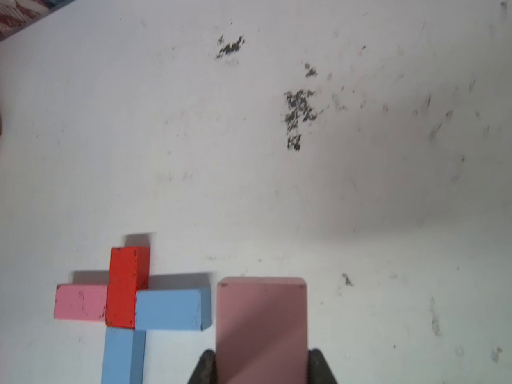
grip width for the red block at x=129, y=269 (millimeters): 33
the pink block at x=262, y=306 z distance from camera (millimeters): 85
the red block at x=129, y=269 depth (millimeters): 230
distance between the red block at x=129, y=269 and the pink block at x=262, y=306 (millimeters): 183
